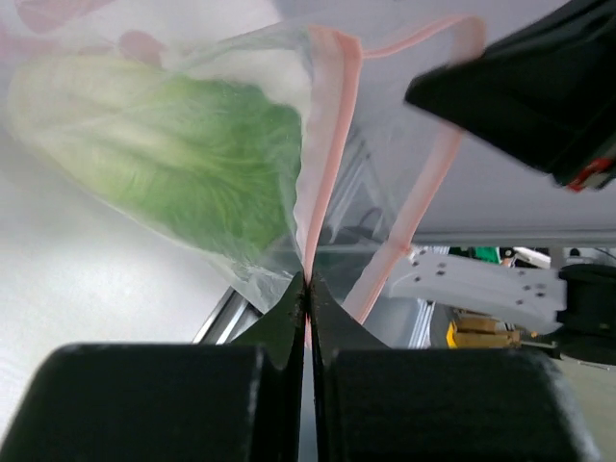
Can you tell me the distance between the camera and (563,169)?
0.605 ft

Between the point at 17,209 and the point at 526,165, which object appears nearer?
the point at 526,165

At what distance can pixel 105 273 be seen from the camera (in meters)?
0.34

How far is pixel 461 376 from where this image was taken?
0.108ft

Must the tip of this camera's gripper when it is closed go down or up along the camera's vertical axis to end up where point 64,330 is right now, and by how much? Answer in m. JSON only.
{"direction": "down", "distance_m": 0.063}

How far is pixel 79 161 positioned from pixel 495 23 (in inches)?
20.39

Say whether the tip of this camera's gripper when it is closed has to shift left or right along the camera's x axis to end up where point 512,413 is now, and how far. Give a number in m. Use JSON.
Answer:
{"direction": "right", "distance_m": 0.019}

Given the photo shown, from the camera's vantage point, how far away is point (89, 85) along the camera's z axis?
321 millimetres

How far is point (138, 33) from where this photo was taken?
36.7 cm

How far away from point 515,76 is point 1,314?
36.8 centimetres

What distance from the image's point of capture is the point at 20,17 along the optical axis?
29.2 centimetres

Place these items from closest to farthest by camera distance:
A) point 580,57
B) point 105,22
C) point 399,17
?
1. point 580,57
2. point 105,22
3. point 399,17

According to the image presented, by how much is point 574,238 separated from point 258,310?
0.58 m

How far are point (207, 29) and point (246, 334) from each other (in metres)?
0.45

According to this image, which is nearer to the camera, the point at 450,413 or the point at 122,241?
the point at 450,413

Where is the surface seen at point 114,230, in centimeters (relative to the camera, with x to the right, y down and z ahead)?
(-18.3, -0.3, 34.6)

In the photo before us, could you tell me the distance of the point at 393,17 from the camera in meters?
0.53

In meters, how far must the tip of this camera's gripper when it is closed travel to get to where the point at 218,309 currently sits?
0.32

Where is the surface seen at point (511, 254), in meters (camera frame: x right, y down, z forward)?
(0.709, 0.073, 1.323)

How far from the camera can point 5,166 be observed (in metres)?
0.28

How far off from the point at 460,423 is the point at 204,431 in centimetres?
2.1

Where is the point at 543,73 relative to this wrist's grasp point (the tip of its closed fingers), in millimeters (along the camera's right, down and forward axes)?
(108, -91, 20)

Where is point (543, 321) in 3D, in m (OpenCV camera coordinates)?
(0.245, 0.093, 0.393)

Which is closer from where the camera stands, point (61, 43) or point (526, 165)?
point (526, 165)

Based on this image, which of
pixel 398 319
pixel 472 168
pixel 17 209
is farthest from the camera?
pixel 398 319

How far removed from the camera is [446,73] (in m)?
0.18

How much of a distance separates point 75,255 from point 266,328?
29.8 centimetres
